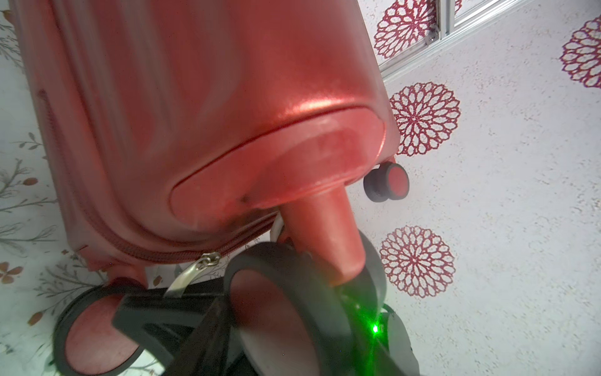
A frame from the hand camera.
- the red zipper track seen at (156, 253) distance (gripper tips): 3.7 inches
